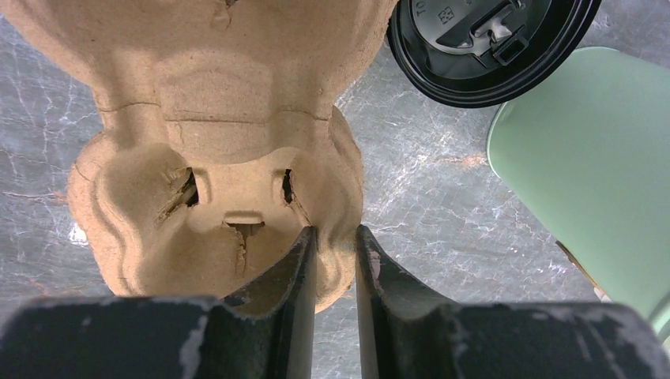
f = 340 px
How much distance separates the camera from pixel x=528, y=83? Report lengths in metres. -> 0.169 m.
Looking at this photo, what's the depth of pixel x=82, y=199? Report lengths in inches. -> 4.5 in.
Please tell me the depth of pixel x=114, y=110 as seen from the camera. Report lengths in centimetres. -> 10.5 cm.
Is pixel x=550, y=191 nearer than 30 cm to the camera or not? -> Yes.
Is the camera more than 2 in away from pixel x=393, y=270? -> Yes.
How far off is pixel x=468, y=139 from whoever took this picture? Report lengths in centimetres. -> 23.4 cm.
